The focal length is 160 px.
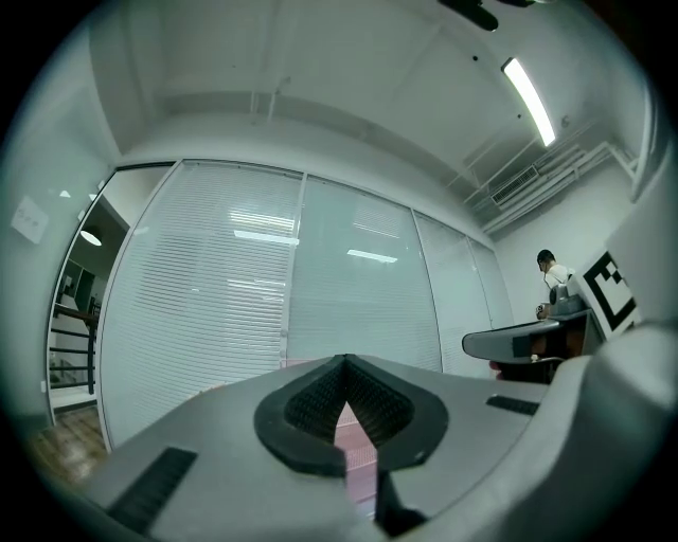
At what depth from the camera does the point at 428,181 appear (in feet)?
6.545

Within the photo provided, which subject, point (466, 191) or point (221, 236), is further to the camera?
point (466, 191)

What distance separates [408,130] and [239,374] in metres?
2.728

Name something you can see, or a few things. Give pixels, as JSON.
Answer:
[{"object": "organizer", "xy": [360, 451]}, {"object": "person", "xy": [550, 277]}]

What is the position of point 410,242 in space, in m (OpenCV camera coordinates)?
(0.593, -0.256, 1.299)

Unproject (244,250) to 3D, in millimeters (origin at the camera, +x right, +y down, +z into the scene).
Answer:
(-531, -122, 792)

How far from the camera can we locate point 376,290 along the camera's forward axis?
991 millimetres

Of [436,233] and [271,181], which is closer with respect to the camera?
[271,181]

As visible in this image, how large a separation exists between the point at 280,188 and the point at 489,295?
2.557 metres

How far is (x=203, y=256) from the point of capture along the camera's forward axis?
69.7 centimetres

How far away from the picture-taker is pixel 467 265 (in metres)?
1.593

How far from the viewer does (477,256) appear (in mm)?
1801

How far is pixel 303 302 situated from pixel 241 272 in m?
0.362

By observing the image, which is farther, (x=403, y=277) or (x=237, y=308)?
(x=403, y=277)

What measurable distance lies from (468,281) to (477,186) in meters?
1.843

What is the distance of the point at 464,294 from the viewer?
135.9 centimetres

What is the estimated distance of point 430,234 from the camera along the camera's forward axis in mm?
1488

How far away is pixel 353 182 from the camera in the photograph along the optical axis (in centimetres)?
129.4
